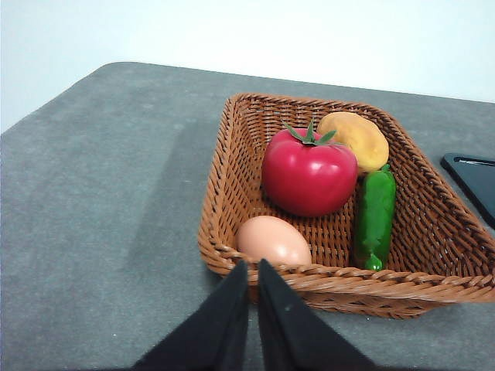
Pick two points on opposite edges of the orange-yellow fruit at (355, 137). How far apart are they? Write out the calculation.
Actual size ≈ 8.5 cm
Edge pixels: (330, 113), (384, 165)
Size in pixels = √((384 - 330)² + (165 - 113)²) = 75 px
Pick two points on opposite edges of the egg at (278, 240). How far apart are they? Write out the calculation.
Actual size ≈ 5.1 cm
Edge pixels: (237, 235), (308, 245)
Size in pixels = √((308 - 237)² + (245 - 235)²) = 72 px
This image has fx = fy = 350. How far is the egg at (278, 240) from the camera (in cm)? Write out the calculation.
Distance = focal length · actual size / size in pixels = 350 · 5.1 / 72 = 24.8 cm
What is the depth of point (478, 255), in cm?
23.1
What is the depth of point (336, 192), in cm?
29.1
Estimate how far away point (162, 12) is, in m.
0.638
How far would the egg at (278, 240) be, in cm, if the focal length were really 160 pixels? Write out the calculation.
Distance = focal length · actual size / size in pixels = 160 · 5.1 / 72 = 11.3 cm
